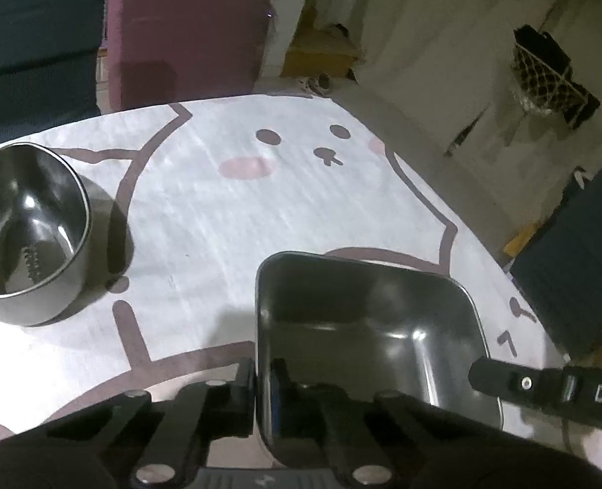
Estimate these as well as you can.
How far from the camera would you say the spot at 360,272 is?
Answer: 0.205 m
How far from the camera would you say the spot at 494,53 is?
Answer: 1.675 m
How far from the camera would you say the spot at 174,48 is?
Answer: 1.394 m
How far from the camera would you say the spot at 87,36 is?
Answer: 0.641 m
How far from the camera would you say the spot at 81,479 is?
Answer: 0.048 m
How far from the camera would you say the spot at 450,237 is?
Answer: 0.317 m
